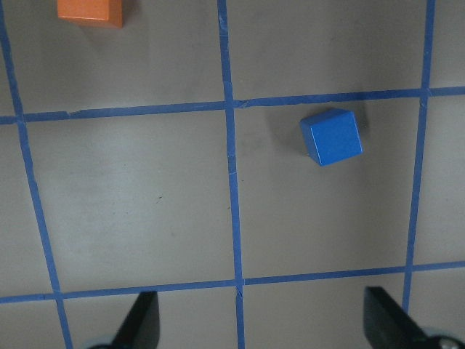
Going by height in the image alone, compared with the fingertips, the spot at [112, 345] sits lower.
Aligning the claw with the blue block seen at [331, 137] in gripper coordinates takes 9.2 cm to the right and 7.4 cm up.
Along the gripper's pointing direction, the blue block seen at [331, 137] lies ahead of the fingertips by 21.3 cm.
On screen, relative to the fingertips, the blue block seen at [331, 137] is higher.
